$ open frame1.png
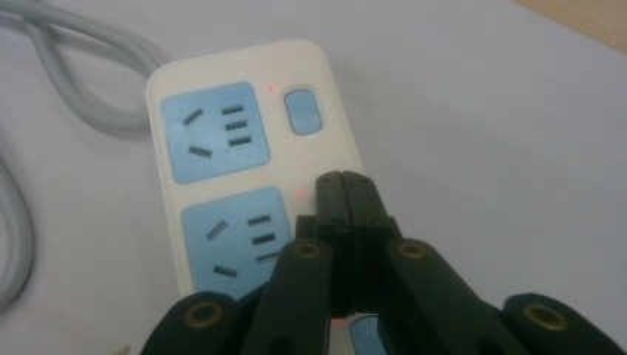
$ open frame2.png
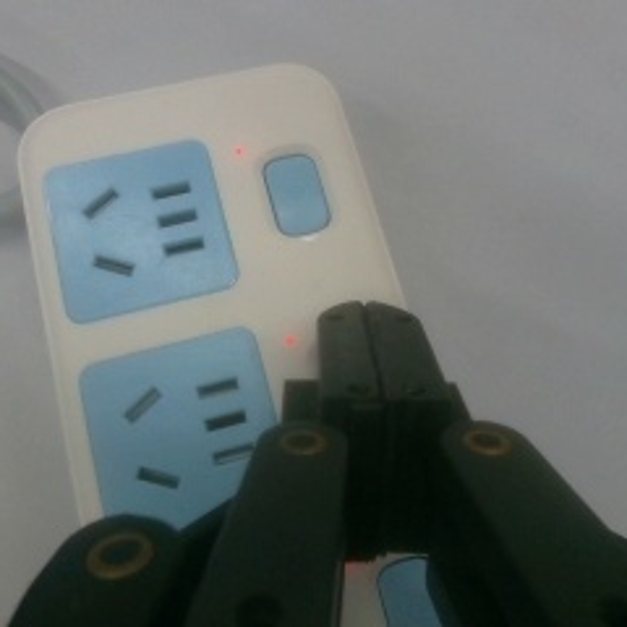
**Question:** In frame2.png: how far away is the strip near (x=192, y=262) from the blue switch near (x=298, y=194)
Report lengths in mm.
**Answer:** 27 mm

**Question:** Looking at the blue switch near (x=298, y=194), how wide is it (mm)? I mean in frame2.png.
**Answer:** 12 mm

